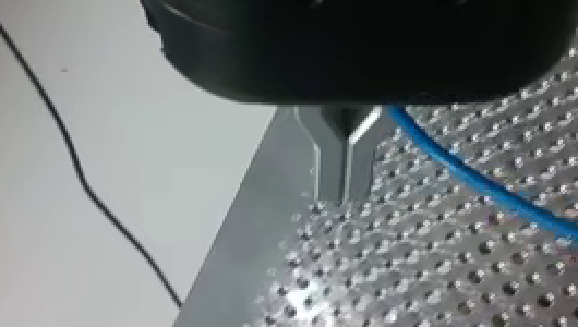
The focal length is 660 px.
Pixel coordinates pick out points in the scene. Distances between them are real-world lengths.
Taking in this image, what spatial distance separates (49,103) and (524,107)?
1.23 m

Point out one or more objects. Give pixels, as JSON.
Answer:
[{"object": "blue cable", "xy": [528, 210]}]

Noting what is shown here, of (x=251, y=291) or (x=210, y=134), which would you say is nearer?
(x=251, y=291)

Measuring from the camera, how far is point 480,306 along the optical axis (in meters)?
0.39

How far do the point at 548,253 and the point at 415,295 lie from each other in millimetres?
82

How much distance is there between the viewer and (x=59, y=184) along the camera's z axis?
136.6cm

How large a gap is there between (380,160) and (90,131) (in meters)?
1.06

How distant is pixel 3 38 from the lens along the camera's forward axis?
1605mm

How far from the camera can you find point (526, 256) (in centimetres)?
39.8

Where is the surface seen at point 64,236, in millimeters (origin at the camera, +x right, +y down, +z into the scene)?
(-443, 144, 1310)

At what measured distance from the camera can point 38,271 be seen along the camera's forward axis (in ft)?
4.25

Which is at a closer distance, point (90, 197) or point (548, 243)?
point (548, 243)

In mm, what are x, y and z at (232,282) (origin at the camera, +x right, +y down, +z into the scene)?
(-38, 79, 440)

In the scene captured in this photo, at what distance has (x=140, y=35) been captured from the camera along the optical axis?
1.47 metres

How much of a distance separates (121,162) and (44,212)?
0.611 feet

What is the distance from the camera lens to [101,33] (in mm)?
1516

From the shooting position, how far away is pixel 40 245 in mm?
1319

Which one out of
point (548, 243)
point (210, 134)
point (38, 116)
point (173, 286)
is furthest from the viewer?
point (38, 116)
